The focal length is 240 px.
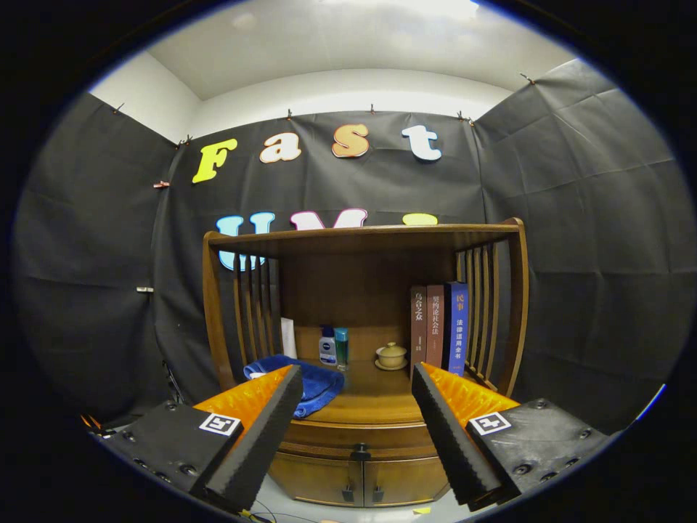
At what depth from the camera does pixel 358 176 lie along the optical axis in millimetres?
1058

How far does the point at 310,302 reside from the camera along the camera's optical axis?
27.90 inches

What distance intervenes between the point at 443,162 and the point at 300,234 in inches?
41.04

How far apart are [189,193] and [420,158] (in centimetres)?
126.3

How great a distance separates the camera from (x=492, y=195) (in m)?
1.00

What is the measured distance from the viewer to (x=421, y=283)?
661 millimetres

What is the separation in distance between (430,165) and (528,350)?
1.08 meters

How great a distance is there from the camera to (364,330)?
67.6 centimetres

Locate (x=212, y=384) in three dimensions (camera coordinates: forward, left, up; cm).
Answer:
(102.3, 79.9, -79.7)

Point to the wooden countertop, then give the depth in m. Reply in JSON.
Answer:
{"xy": [368, 396], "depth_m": 0.426}

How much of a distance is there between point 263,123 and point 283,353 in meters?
1.39

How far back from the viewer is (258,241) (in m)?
0.37

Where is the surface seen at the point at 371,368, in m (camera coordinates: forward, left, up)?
(0.585, -0.060, -0.334)

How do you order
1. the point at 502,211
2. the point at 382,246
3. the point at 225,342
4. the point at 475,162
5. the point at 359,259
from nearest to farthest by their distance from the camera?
the point at 225,342
the point at 382,246
the point at 359,259
the point at 502,211
the point at 475,162

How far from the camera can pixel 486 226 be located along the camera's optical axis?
1.073ft

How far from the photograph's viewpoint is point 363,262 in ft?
2.27

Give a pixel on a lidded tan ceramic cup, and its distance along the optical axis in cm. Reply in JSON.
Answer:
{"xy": [391, 356], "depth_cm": 55.5}

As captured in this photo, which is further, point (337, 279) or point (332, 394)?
point (337, 279)

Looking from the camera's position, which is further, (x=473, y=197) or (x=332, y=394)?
(x=473, y=197)
